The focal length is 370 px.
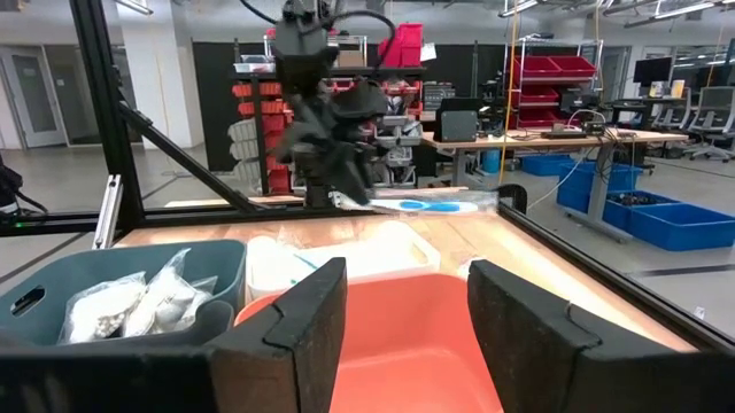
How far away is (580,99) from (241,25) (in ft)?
12.122

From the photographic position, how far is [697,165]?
14.088 feet

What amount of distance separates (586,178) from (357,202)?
10.277ft

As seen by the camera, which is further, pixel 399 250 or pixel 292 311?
pixel 399 250

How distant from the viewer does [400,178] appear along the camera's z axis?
2381mm

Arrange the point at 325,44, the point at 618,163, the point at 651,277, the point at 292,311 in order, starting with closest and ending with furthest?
1. the point at 292,311
2. the point at 325,44
3. the point at 651,277
4. the point at 618,163

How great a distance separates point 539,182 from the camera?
360.4cm

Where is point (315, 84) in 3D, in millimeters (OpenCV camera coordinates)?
(-63, -147, 440)

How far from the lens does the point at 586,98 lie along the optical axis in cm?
351.0

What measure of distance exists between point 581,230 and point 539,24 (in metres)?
3.024

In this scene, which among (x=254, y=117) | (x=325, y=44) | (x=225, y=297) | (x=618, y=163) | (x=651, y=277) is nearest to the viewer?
(x=225, y=297)

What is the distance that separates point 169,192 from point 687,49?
6.231 m

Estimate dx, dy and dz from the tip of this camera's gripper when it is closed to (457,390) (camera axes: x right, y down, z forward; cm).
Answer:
(7.1, 14.7, 22.6)

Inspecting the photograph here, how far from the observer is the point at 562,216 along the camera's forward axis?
315.1 centimetres

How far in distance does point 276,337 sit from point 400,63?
2464 millimetres

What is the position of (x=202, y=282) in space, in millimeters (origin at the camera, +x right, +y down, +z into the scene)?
(-187, 85, 419)

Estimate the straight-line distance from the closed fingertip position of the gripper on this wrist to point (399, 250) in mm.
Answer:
503

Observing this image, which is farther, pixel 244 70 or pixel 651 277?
pixel 244 70

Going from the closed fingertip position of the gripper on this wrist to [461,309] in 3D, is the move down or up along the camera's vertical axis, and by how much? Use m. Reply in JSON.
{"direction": "down", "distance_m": 0.082}

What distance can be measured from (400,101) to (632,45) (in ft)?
13.634

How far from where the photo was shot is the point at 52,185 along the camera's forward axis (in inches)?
128.49

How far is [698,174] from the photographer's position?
3.922 m

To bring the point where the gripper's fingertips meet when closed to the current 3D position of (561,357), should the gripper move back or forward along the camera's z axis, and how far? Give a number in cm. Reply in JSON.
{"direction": "back", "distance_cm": 4.7}

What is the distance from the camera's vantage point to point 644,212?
8.588ft

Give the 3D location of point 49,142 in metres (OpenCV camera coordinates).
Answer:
(-4.062, -0.834, 4.687)

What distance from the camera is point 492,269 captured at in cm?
9.5

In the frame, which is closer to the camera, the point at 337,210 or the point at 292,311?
the point at 292,311
